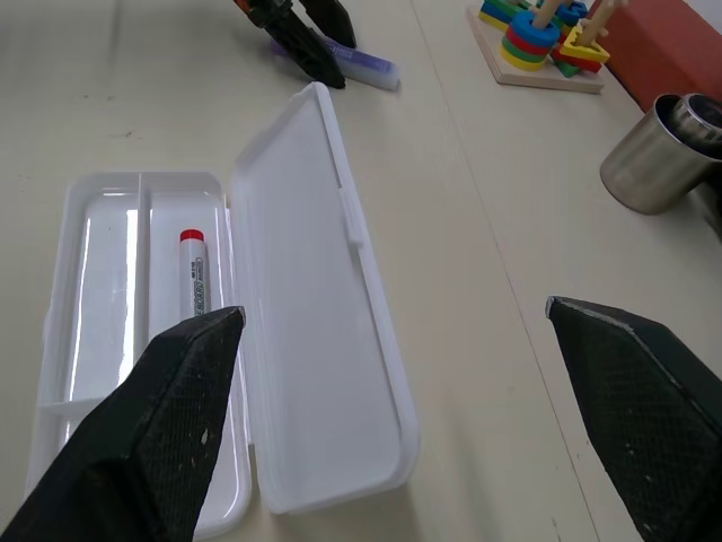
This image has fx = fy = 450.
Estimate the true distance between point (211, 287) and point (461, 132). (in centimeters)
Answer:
26.7 centimeters.
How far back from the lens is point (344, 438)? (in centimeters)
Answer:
16.6 centimeters.
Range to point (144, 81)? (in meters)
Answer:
0.347 meters.
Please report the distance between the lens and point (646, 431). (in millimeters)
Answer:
68 millimeters.
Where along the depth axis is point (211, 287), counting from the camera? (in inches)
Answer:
10.0 inches.
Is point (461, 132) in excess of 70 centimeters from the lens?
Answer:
No.
